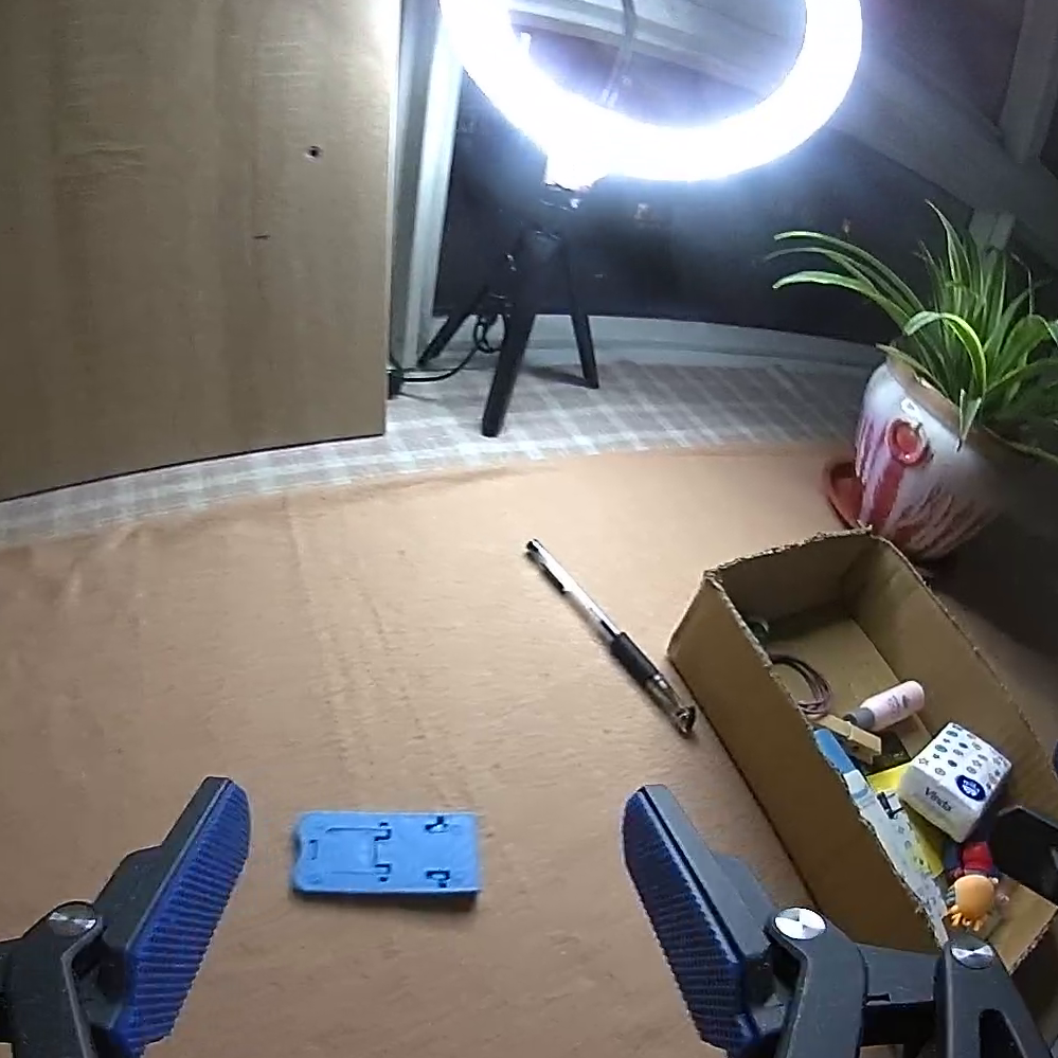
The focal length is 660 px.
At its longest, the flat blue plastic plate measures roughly 84 millimeters.
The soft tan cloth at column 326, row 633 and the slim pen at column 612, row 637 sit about 167 millimeters from each other.
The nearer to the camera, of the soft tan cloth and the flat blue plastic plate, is the flat blue plastic plate.
